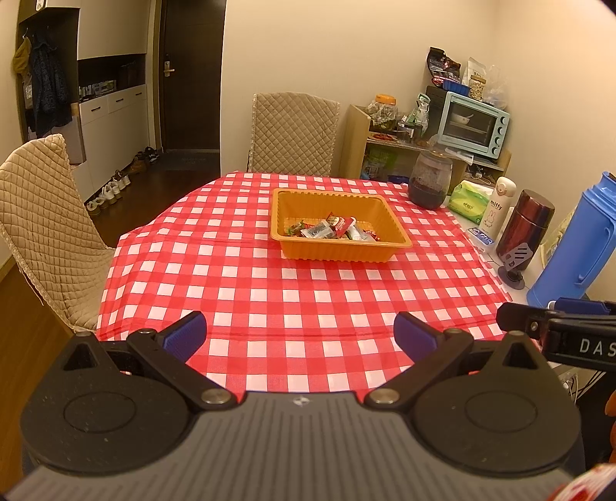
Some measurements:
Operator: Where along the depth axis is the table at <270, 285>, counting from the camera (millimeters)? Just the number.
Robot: 496
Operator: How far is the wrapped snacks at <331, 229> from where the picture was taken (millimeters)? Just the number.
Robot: 611
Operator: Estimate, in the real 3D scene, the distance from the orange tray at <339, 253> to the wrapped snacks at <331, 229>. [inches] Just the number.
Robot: 3.2
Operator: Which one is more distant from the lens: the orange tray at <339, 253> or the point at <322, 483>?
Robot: orange tray at <339, 253>
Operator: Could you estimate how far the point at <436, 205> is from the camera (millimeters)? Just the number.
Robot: 794
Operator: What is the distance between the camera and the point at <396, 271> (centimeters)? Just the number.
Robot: 56.0
